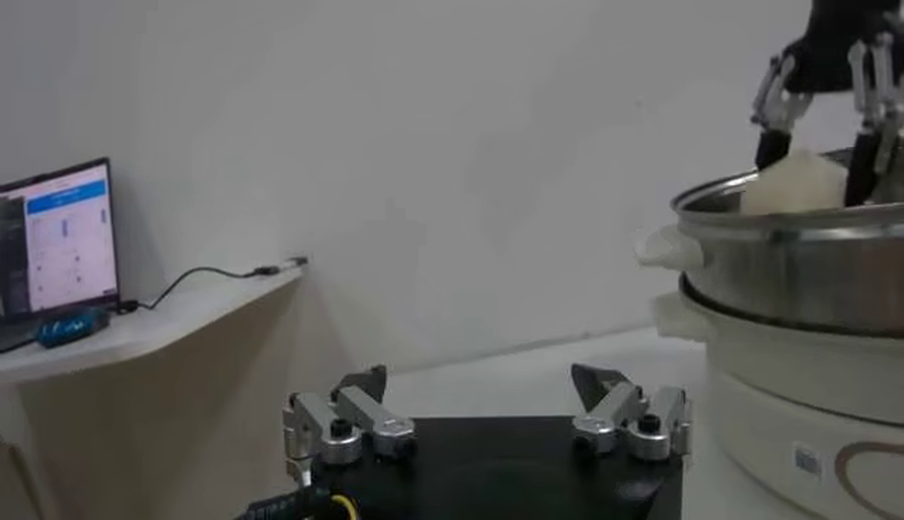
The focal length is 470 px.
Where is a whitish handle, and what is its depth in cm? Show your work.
Position in the image: (667, 249)
Opposite edges: (634, 247), (701, 247)
Apparent span = 701 - 634 = 67 px
True span ≈ 5.1 cm
Depth = focal length × true span / apparent span = 470 × 5.1 / 67 = 35.8 cm
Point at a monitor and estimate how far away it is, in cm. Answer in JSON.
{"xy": [58, 246], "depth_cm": 74.6}
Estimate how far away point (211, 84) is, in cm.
71.0
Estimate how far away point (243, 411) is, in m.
0.825
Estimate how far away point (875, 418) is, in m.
0.265
